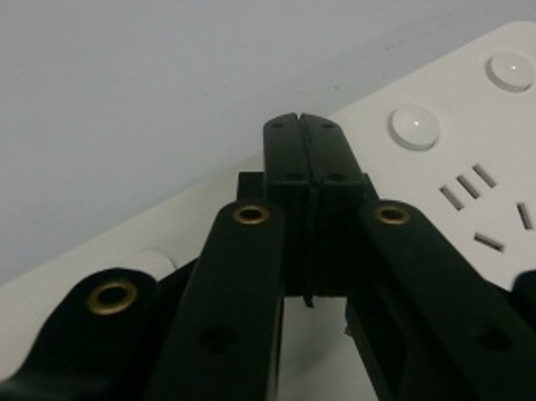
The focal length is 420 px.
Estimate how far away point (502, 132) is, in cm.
12.4
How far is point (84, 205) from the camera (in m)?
0.140
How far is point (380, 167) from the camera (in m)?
0.117
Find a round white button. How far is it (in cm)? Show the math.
Location: (414, 125)
Edge pixels: (388, 127), (439, 127)
Span in pixels = 439 - 388 = 51 px
Real span ≈ 1.6 cm
Depth = focal length × real span / span in pixels = 420 × 1.6 / 51 = 13.2 cm
